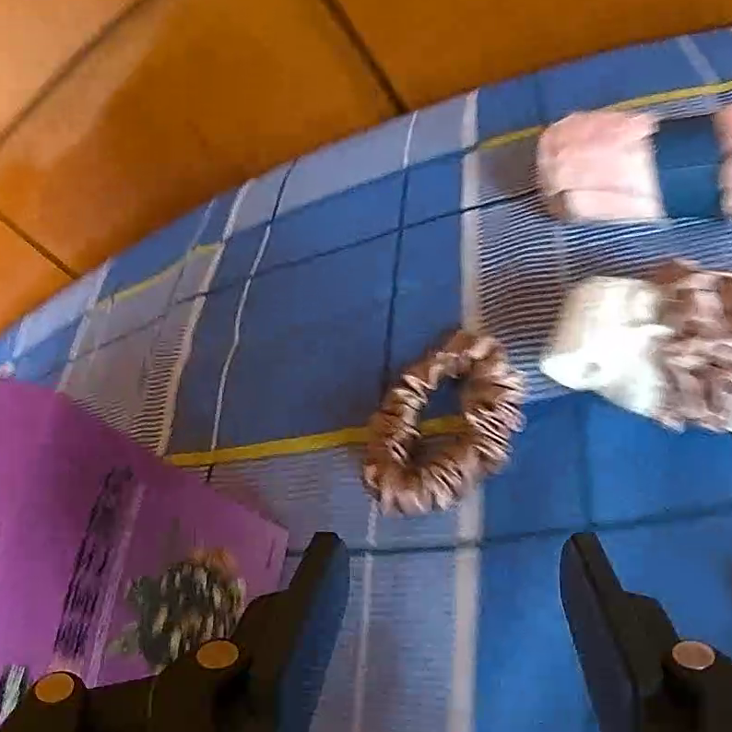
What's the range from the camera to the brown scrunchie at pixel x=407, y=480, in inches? roughly 7.6 in
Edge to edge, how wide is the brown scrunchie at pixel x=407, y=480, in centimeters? roughly 6.8 cm
